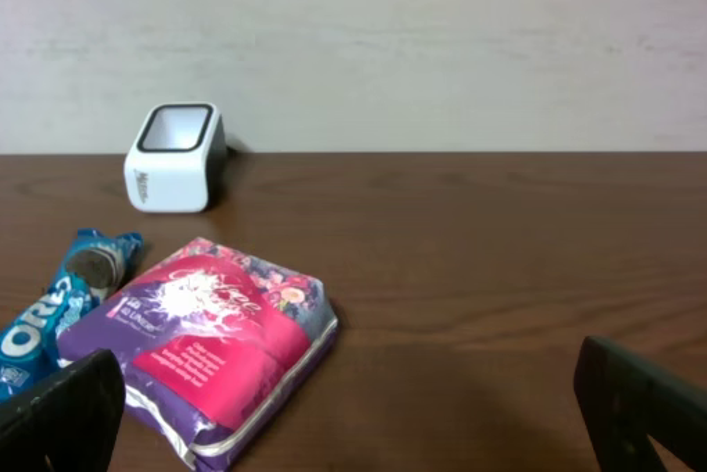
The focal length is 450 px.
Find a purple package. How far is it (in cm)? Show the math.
Pixel: (215, 328)
Edge pixels: (134, 416), (262, 260)
Size in the image = sqrt((262 - 134)**2 + (416 - 260)**2) = 202 px
Physical size ~ 12.0 cm
Distance = focal length * physical size / size in the image = 450 * 12.0 / 202 = 26.7 cm
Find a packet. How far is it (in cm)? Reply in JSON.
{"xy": [15, 361], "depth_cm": 27.6}
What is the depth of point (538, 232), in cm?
43.1
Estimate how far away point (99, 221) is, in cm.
47.6
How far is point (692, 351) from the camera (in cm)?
30.1
